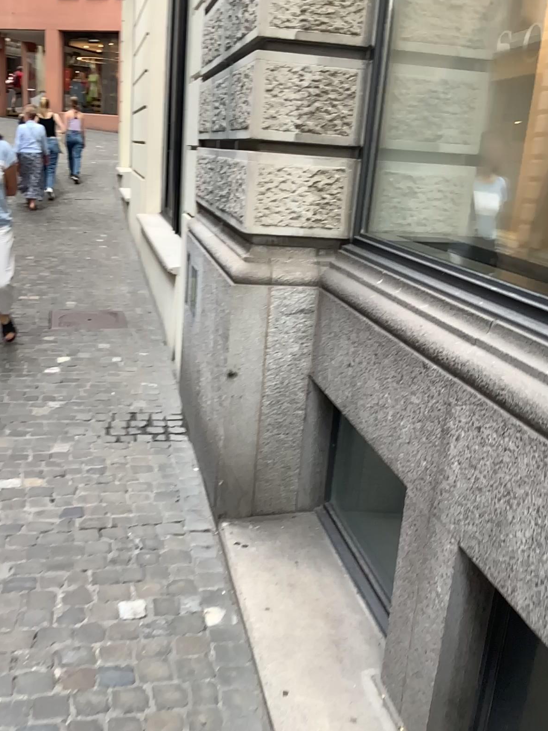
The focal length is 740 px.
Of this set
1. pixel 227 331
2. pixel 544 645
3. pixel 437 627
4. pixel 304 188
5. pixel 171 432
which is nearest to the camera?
pixel 544 645

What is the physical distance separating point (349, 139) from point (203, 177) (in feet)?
4.02

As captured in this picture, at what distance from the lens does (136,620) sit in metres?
2.28

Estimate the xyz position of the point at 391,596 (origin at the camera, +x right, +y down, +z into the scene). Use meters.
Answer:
(0.29, 0.58, 1.87)

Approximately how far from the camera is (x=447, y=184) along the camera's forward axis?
2.81 m

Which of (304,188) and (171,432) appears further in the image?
(171,432)

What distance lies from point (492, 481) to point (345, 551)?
1197mm

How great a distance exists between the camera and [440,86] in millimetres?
2704

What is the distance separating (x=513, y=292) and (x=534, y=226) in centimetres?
247

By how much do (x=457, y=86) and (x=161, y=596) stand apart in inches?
81.2

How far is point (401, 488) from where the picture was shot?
240cm

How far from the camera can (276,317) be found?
271cm

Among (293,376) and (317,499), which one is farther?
(317,499)

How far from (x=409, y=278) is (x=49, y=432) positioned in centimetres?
235

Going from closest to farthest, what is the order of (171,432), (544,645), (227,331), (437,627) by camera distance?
1. (544,645)
2. (437,627)
3. (227,331)
4. (171,432)

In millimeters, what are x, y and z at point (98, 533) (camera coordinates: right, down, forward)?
(-669, 640, 2805)

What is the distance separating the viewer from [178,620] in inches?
90.4

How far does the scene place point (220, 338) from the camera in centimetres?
302

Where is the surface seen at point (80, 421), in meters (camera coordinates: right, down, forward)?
(-1.03, 0.30, 3.95)

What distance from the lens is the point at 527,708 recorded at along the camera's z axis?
5.09ft

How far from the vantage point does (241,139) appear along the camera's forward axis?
2611mm

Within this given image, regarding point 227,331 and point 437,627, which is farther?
point 227,331

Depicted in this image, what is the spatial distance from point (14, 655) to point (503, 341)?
1576 millimetres
